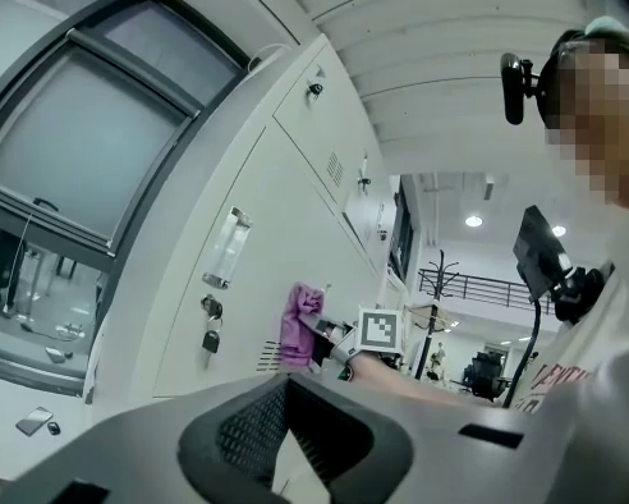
### Point column 313, row 131 and point column 339, row 122: distance, in cm? No need to be exact. Use a full sentence.
Point column 313, row 131 and point column 339, row 122 sit about 15 centimeters from each other.

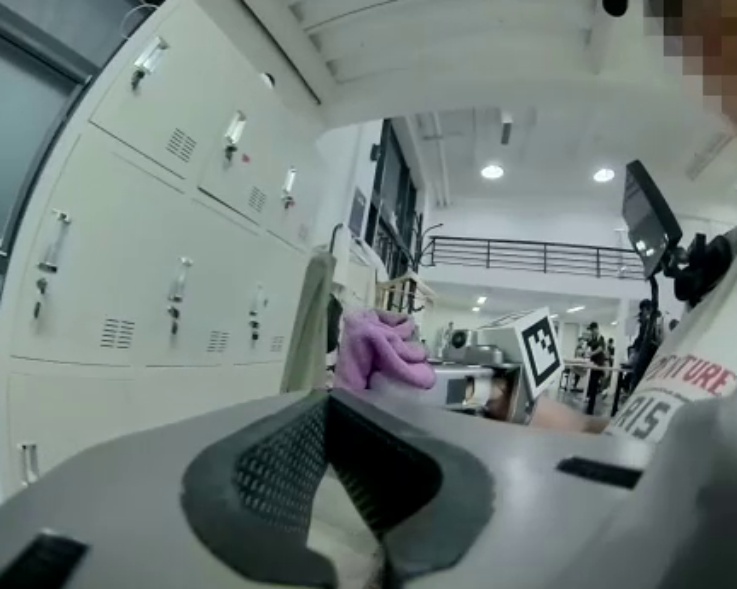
### Point column 383, row 190 and point column 340, row 77: distance, in cm? No need to be exact. Use a full sentence.
Point column 383, row 190 and point column 340, row 77 sit about 243 centimeters from each other.

